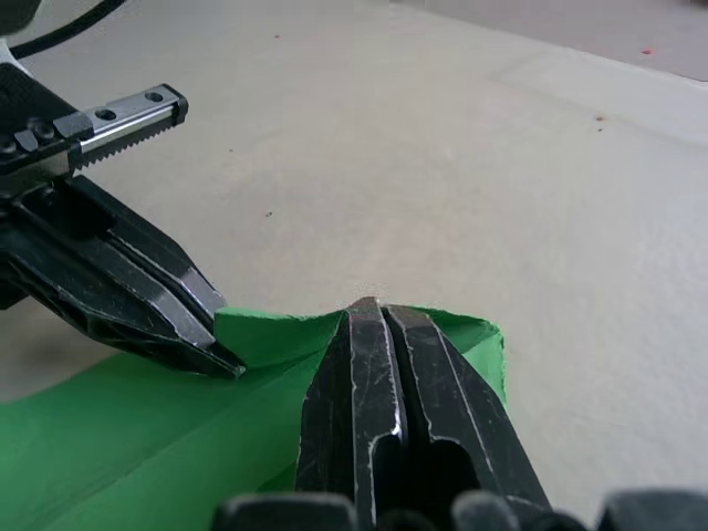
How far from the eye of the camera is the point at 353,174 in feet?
0.630

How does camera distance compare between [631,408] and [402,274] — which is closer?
[631,408]

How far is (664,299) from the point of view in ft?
0.436

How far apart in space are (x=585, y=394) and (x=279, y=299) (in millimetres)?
97

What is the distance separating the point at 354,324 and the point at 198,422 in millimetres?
63

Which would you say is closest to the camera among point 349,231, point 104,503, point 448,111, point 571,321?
point 104,503

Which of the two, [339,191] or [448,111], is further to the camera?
[448,111]

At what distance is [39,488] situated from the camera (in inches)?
4.39

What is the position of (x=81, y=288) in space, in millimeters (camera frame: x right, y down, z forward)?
(-69, 6, 108)

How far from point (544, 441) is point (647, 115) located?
6.83 inches

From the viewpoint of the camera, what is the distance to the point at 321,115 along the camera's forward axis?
22.8cm

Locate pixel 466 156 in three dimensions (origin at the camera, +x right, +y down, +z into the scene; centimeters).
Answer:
(5.0, -4.9, 19.4)

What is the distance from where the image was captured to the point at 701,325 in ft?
0.411

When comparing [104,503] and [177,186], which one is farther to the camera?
[177,186]

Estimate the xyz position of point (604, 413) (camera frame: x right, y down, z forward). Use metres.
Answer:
(0.065, 0.039, 0.111)

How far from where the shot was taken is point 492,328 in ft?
0.423

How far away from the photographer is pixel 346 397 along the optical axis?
6.3cm

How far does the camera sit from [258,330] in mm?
119

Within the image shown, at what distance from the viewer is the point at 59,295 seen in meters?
0.107

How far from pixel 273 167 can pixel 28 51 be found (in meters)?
0.118

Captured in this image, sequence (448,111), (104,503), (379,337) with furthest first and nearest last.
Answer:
(448,111) → (104,503) → (379,337)

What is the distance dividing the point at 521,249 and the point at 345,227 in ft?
0.216

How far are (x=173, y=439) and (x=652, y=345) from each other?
0.136m
